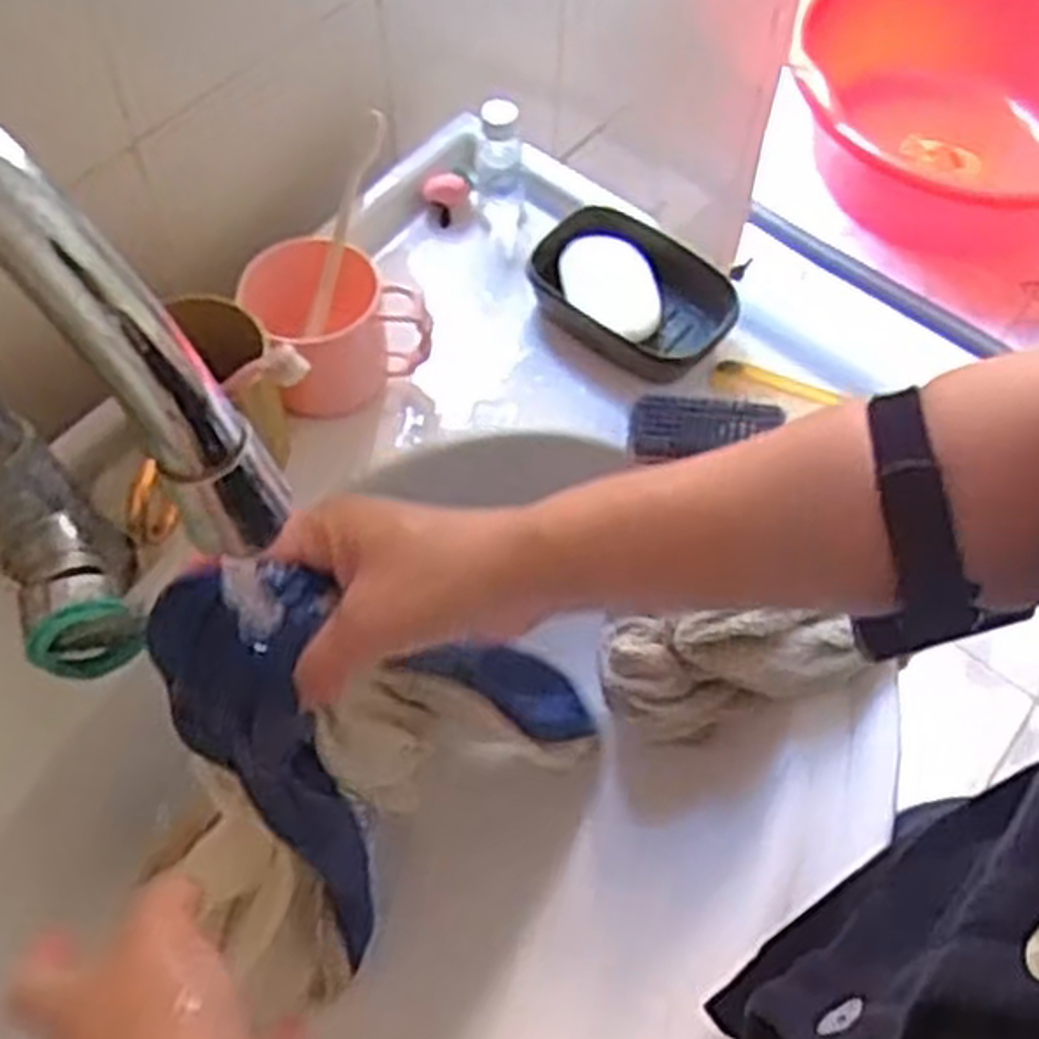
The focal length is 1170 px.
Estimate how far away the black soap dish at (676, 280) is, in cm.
75.3
